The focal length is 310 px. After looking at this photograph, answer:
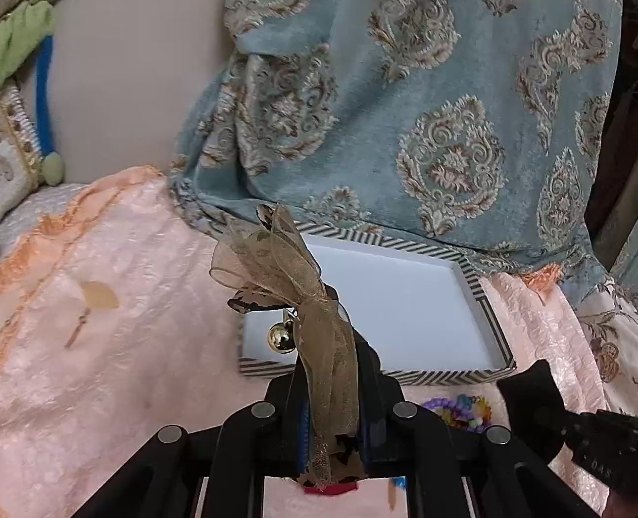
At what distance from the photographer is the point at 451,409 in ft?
0.901

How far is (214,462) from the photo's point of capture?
0.183ft

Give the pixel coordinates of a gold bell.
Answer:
(280, 336)

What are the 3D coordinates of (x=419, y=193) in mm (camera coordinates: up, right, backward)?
(111, 168, -484)

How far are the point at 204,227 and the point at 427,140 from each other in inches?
15.08

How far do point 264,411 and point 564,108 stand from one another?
2.528 ft

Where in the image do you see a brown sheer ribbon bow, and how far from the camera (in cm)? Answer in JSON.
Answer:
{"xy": [287, 266], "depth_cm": 12.4}

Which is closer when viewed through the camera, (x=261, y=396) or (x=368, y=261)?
(x=261, y=396)

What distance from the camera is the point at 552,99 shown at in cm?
36.2

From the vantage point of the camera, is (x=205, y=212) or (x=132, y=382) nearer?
(x=132, y=382)

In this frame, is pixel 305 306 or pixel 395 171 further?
pixel 395 171

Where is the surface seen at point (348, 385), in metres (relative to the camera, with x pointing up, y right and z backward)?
(-0.040, 0.009, -0.090)

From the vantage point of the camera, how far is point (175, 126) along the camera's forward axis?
1.611 ft

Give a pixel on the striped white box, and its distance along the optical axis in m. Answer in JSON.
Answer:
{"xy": [410, 306], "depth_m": 0.398}

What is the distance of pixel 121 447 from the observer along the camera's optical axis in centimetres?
16.9

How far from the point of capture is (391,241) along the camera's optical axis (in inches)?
17.88

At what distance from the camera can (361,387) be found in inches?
3.50

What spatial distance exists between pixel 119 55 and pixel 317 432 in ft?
2.225

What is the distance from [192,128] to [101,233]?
21.3cm

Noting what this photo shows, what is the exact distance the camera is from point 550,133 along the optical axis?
0.395 meters
